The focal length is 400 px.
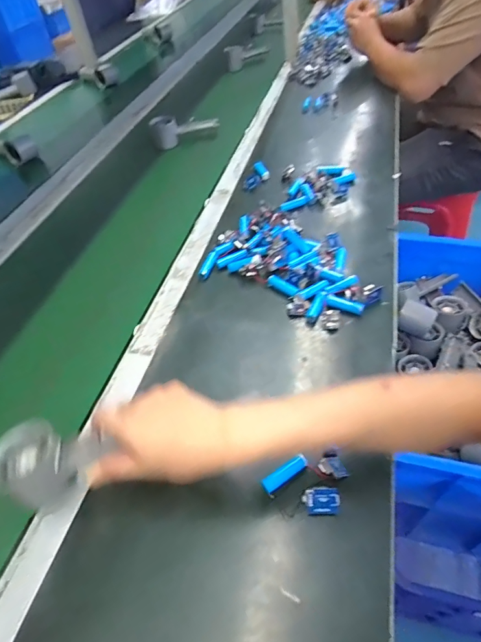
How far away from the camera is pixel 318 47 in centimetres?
115.1

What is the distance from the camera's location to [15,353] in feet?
1.645

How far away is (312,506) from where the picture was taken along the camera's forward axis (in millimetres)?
379

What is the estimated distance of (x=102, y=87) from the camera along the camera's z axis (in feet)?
3.933

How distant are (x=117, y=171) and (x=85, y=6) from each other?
1.485m

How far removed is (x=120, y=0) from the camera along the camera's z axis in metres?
1.785

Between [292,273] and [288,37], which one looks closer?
[292,273]

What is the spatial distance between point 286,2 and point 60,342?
1.125 meters

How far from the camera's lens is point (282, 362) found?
0.539 metres

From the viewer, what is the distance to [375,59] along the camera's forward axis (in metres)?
1.000

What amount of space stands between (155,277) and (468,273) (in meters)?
0.667

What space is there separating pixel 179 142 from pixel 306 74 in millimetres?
427

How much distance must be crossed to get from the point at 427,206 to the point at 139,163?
883 millimetres

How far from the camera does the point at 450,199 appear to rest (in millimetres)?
1175

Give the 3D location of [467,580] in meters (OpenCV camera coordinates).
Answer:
(0.506, 0.578, 0.882)

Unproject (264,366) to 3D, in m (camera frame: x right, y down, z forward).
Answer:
(0.033, 0.062, 0.541)

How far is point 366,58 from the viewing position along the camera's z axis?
1.018m

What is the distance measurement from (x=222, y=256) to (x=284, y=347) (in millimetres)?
182

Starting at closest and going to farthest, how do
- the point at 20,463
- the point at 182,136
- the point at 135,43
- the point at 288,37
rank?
1. the point at 20,463
2. the point at 182,136
3. the point at 288,37
4. the point at 135,43

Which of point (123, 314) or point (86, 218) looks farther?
point (86, 218)

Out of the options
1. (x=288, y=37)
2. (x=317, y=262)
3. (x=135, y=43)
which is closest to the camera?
(x=317, y=262)

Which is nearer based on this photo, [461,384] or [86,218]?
[461,384]

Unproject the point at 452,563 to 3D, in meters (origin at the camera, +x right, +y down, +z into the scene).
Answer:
(0.479, 0.550, 0.896)
